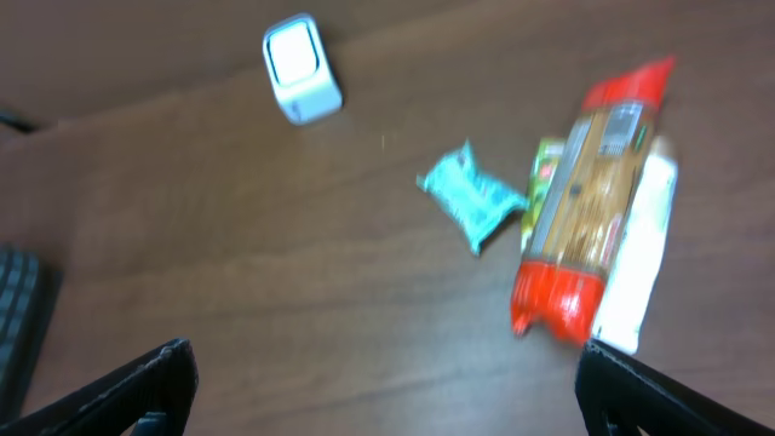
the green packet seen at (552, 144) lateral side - Right.
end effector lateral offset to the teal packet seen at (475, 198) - Right 102 millimetres.
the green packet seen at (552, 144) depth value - 436 millimetres.
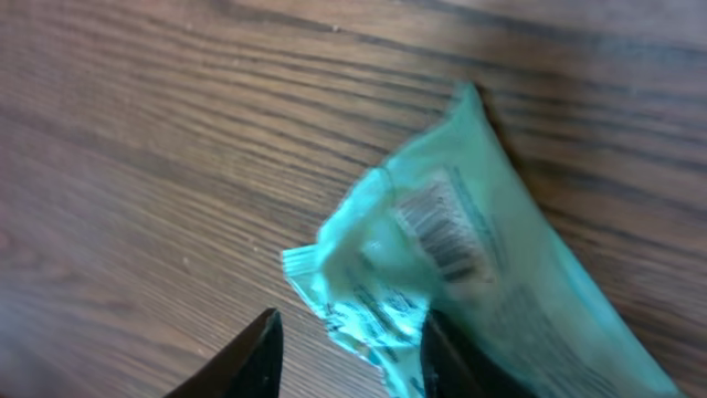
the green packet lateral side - Right.
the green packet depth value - 96 millimetres.
